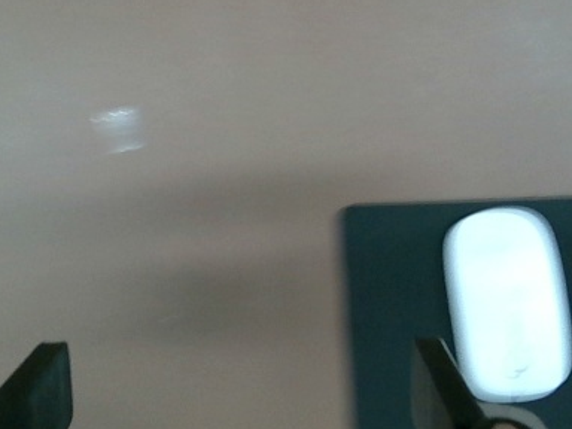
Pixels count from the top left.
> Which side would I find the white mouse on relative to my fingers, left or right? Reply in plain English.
Going by the photo, right.
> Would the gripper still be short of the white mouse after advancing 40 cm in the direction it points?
no
